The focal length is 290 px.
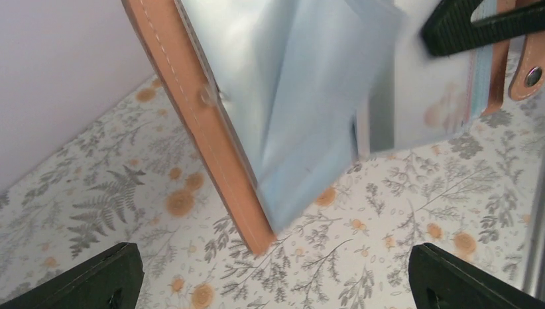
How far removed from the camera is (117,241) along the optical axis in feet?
1.354

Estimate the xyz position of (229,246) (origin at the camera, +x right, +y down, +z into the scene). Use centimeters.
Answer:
(-6.1, 12.9, 40.3)

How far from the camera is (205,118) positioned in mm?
97

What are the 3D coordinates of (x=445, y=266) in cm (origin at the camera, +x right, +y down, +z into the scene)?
(4.5, 2.9, 7.5)

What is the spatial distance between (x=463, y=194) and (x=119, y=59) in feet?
2.083

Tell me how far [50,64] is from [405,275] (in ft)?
1.989

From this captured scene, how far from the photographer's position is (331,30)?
111 millimetres

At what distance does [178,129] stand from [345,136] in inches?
17.53

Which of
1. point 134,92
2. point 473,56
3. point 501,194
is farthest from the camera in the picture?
point 134,92

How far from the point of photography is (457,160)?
46.4cm

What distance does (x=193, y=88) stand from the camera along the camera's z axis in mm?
92

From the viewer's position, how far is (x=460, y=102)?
0.139m

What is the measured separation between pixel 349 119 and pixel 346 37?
0.035 metres

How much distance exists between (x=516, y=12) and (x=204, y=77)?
0.130m

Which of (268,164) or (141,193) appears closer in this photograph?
(268,164)

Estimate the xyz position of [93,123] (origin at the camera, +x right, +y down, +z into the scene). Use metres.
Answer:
(-0.345, -0.060, 0.544)

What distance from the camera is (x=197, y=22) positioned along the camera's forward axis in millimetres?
85

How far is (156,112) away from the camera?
1.814ft

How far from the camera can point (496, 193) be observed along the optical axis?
429 millimetres

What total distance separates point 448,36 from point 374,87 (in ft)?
0.116

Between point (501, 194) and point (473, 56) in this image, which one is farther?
point (501, 194)

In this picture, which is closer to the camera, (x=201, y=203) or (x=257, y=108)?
(x=257, y=108)

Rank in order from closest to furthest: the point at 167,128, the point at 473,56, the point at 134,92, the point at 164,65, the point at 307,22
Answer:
the point at 164,65 < the point at 307,22 < the point at 473,56 < the point at 167,128 < the point at 134,92
